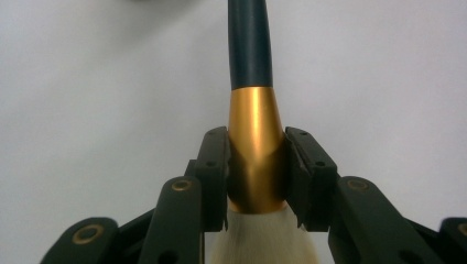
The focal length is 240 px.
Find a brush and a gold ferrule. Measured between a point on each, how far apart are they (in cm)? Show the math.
Brush: at (257, 204), depth ≈ 8.0 cm
Gold ferrule: at (257, 178), depth ≈ 7.9 cm
Difference across the image ≈ 0.9 cm
Depth difference = 8.0 - 7.9 = 0.1 cm
Distance = √(difference across the image² + depth difference²) = √(0.9² + 0.1²) = 0.9 cm
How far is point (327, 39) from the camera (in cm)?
18.3
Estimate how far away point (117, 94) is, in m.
0.15
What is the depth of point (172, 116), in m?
0.15
